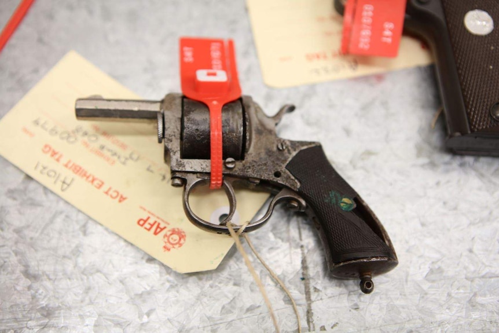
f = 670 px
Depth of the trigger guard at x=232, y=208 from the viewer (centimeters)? 32 centimeters.
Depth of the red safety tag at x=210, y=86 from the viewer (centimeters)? 32 centimeters.
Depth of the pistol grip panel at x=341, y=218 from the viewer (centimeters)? 32 centimeters.
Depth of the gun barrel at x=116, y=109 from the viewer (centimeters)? 33 centimeters.
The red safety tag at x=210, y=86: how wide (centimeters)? roughly 3 centimeters
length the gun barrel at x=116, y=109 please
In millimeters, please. 42 millimeters.
